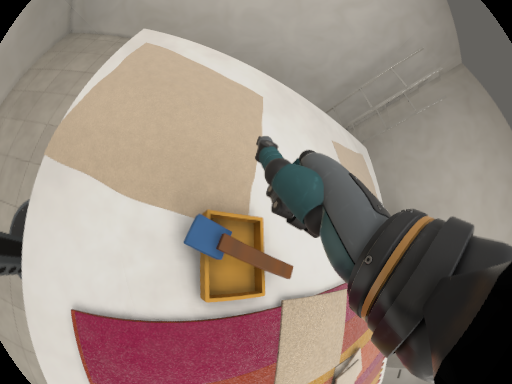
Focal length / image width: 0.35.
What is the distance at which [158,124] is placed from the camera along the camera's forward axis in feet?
1.081

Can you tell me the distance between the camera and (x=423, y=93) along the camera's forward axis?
61.59 inches

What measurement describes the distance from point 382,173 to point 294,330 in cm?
268.4

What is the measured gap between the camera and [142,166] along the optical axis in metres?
0.287

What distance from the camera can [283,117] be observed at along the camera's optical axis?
0.609m

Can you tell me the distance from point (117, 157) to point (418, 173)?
2.879m

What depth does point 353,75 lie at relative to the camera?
1.760m

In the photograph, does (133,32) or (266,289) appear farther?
(133,32)

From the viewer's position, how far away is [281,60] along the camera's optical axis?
1.678 meters

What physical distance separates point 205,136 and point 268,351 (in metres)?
0.514

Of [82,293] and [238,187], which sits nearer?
[82,293]

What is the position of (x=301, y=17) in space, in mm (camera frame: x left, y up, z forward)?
(-457, 1754, 1137)

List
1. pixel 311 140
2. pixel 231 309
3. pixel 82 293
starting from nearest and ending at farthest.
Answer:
1. pixel 82 293
2. pixel 231 309
3. pixel 311 140

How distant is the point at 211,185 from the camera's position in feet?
1.182

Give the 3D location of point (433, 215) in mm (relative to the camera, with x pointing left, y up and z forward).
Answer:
(-2265, -300, 1455)

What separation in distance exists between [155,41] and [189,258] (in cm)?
68.4

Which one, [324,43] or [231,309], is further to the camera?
[324,43]

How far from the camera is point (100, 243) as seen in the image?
0.204 metres

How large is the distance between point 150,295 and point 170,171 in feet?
0.759

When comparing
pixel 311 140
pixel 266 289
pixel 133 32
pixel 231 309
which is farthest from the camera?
pixel 133 32

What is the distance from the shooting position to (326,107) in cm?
237.6

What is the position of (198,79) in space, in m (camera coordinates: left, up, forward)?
(0.171, 0.334, 0.438)

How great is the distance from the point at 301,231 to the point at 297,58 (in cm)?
206.9
